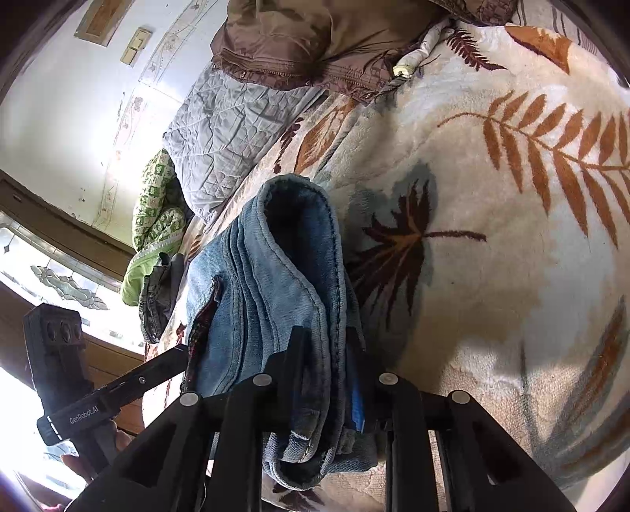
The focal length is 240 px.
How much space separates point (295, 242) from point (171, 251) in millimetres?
732

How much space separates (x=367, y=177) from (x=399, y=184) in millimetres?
31

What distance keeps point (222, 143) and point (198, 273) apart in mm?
367

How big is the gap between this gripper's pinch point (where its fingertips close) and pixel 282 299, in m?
0.030

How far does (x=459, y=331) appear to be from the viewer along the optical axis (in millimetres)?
101

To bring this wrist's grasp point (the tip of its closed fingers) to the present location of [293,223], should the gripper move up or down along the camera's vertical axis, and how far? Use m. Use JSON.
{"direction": "up", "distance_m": 0.068}

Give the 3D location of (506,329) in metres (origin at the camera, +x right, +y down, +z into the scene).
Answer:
(0.085, 0.027, 0.084)

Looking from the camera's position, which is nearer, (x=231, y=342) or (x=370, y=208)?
(x=231, y=342)

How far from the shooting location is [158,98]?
621 mm

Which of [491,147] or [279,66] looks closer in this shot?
[491,147]

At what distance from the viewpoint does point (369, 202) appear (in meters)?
0.185

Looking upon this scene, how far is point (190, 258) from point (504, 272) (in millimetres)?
676

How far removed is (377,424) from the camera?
67mm

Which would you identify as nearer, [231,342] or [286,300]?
[286,300]

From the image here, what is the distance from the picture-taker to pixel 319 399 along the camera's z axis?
3.80 inches

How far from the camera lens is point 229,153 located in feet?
1.475

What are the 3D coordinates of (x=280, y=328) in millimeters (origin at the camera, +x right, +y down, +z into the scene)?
(-21, 32, 130)

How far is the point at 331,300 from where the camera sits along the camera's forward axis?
12.1cm

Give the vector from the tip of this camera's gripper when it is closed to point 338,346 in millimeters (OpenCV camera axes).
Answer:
(8, -1, -22)

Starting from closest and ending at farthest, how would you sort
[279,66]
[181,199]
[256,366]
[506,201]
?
[506,201] < [256,366] < [279,66] < [181,199]

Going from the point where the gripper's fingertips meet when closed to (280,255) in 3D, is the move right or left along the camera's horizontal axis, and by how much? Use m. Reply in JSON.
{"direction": "left", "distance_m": 0.023}

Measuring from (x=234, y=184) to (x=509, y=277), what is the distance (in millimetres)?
565

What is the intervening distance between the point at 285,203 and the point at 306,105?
365 millimetres

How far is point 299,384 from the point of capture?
0.261ft

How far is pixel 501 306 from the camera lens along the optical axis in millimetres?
90

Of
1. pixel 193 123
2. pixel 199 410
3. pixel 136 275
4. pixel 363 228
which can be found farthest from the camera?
pixel 136 275

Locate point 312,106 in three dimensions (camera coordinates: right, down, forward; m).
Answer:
(-0.013, -0.323, 0.402)
